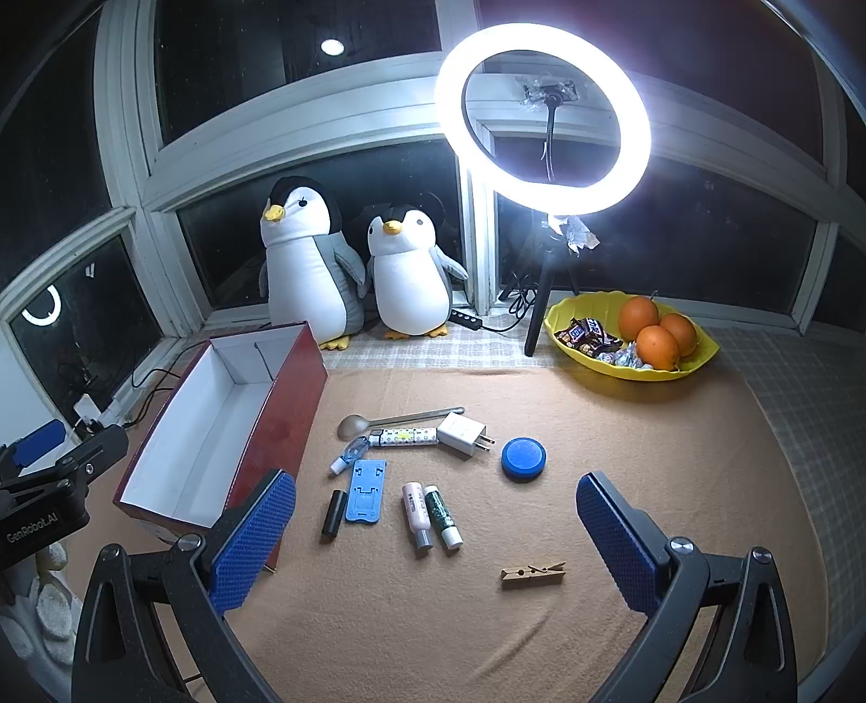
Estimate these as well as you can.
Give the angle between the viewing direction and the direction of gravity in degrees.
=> 53
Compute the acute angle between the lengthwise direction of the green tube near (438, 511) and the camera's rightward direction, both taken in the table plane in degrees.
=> 68
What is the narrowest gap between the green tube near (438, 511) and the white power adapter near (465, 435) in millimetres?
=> 59
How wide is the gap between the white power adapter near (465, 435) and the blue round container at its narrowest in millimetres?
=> 17
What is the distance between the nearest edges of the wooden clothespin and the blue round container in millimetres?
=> 102
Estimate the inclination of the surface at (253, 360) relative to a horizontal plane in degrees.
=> 89
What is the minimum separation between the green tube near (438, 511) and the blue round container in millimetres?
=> 76
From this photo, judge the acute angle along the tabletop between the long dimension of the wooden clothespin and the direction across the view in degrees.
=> 4
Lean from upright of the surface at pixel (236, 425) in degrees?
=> 89
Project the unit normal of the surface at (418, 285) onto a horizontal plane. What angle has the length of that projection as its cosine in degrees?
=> 16
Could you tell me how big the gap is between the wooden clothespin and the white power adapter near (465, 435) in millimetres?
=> 140
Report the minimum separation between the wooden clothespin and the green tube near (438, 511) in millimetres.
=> 48
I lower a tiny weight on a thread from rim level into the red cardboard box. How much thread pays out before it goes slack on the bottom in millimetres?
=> 103
